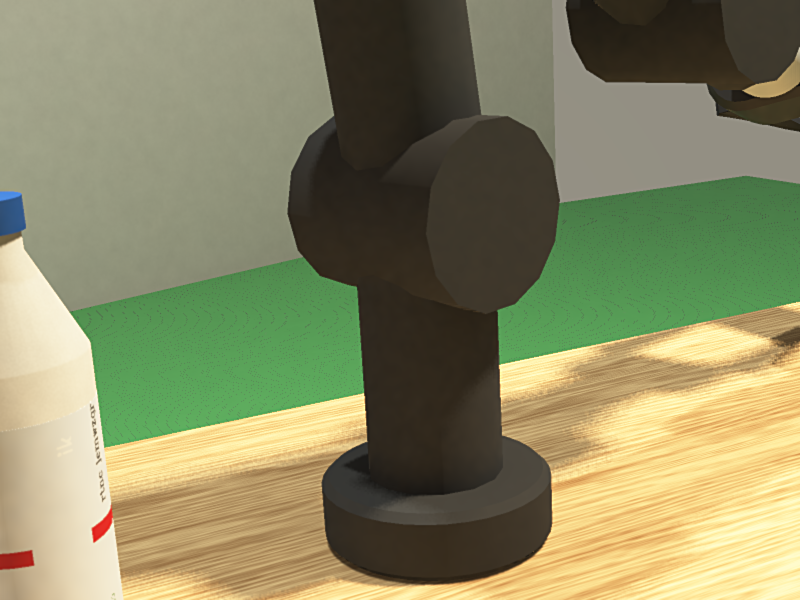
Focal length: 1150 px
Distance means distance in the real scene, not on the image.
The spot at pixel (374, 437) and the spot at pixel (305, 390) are 108.3 in apart.
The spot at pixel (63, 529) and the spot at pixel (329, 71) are 9.1 in apart.
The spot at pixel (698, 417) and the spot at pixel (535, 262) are 9.7 in apart.
